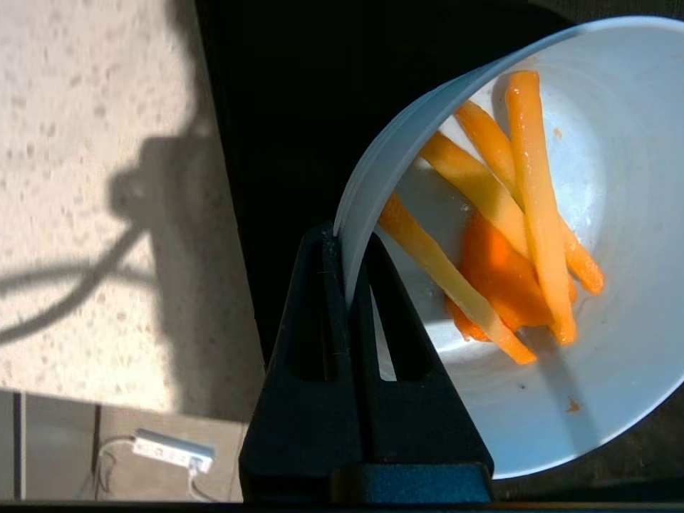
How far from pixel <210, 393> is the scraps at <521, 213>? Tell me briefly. Around 15.2 centimeters.
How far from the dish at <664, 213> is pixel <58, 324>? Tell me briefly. Around 23.2 centimeters.
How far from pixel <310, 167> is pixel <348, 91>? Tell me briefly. Around 3.0 centimeters.
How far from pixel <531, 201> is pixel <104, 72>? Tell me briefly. Around 15.0 centimeters.
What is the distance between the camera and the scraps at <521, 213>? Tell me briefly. About 14.6 centimeters.
